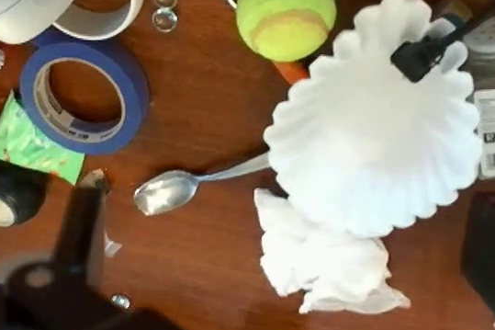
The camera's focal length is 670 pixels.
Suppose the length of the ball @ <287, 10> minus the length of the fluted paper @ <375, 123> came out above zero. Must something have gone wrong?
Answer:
yes
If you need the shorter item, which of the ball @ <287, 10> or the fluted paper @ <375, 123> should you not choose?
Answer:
the fluted paper
